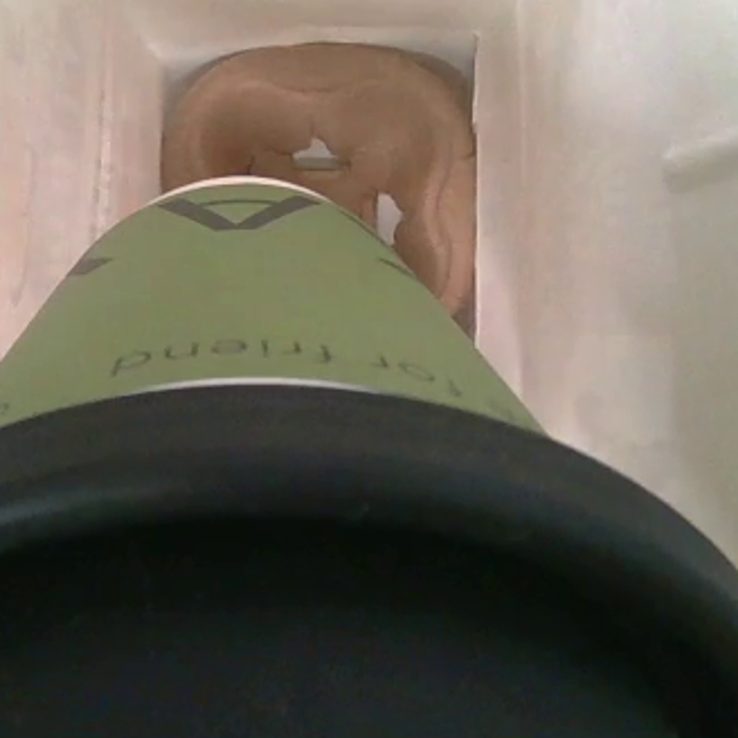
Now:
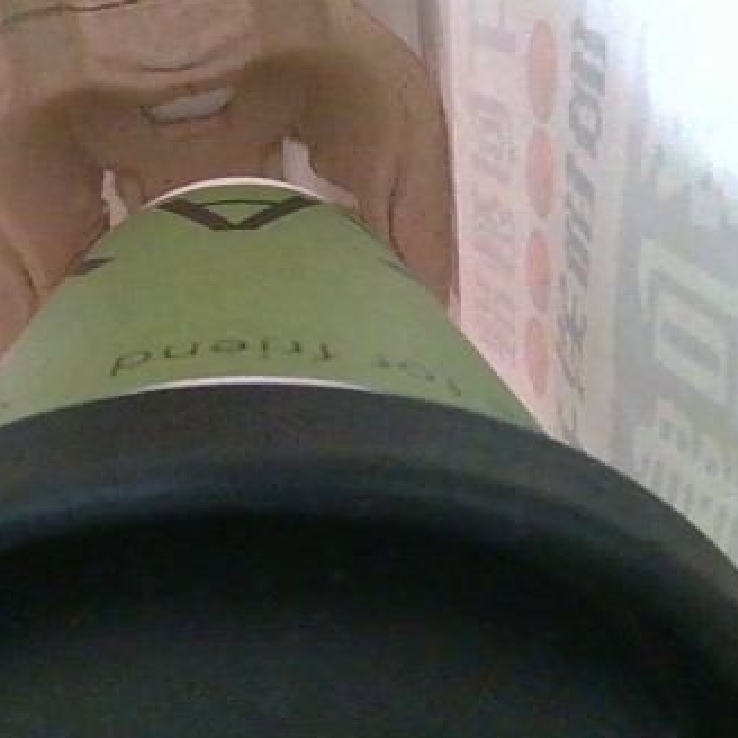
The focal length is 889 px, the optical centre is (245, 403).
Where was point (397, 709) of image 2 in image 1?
on the gripper
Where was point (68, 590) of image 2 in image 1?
on the gripper
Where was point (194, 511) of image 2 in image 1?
on the gripper
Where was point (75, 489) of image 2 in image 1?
on the gripper
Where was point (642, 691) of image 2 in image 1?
on the gripper
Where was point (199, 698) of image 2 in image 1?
on the gripper
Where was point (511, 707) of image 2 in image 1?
on the gripper
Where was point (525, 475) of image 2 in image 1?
on the gripper
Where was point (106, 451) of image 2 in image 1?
on the gripper
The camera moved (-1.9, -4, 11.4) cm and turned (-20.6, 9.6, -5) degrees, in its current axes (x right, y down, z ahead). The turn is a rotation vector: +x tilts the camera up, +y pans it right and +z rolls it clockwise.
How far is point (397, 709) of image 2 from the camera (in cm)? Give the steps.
Match in image 1: it moves with the camera, so can't triangulate
Depth by eye ≈ 4.7 cm
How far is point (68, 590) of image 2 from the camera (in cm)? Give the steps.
Match in image 1: it moves with the camera, so can't triangulate
Depth by eye ≈ 5.3 cm
